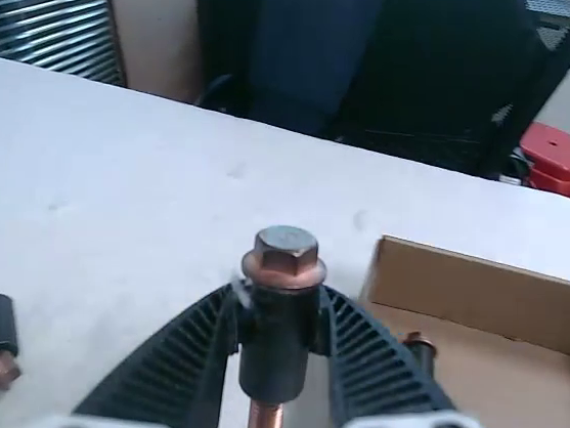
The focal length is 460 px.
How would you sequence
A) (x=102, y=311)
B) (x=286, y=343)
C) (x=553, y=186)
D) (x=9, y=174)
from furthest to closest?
(x=553, y=186) → (x=9, y=174) → (x=102, y=311) → (x=286, y=343)

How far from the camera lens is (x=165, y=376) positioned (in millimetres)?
92

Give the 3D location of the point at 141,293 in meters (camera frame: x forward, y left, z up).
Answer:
(0.276, 0.085, -0.047)

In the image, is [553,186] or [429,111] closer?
[429,111]

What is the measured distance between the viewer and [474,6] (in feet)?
1.58

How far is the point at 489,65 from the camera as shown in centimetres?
53.5

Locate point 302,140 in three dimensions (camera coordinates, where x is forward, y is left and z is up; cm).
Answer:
(46.4, -1.8, 7.4)

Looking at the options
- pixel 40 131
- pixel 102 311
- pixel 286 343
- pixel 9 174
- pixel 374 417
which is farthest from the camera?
pixel 40 131

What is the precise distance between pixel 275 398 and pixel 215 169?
0.29 meters

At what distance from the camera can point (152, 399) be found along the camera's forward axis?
3.39 inches

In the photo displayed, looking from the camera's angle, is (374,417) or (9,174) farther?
(9,174)

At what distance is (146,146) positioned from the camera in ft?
1.37

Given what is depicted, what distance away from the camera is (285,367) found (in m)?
0.12

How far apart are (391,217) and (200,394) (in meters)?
0.30

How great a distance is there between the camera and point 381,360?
96mm

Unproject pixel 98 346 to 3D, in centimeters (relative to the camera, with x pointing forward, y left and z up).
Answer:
(24.4, 9.8, -7.0)

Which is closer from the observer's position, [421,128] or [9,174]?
[9,174]

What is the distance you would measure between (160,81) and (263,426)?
1.30 meters

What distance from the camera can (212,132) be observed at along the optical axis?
0.46 metres

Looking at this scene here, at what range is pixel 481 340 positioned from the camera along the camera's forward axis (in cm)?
27.4

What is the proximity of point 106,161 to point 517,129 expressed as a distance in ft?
1.61

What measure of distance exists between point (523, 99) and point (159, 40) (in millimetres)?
984

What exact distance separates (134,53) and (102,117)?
0.85 metres
